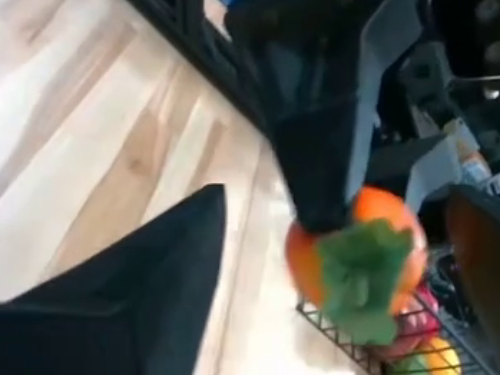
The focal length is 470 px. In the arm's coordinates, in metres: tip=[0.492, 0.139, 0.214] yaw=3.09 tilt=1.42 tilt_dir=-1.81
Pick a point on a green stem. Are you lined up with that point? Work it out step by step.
Green stem: pixel (360, 269)
Spot straight below the gripper: (349, 207)
Error right in the picture ≈ 0.008 m
Error up in the picture ≈ -0.012 m
Picture right, in the arm's axes = (cos(yaw), sin(yaw)) = (cos(3.09), sin(3.09)) = (-0.999, 0.052)
Picture up, in the arm's axes = (-sin(yaw), cos(yaw)) = (-0.052, -0.999)
Move = error right · picture right + error up · picture up = 0.008 · (-0.999, 0.052) + (-0.012) · (-0.052, -0.999) = (-0.007, 0.012) m
New position = tip + move = (0.492, 0.139) + (-0.007, 0.012) = (0.485, 0.151) m
Distance to move = √((-0.007)² + 0.012²) = 0.014 m
Lined up (within 0.02 m)? 0.014 < 0.02, so yes
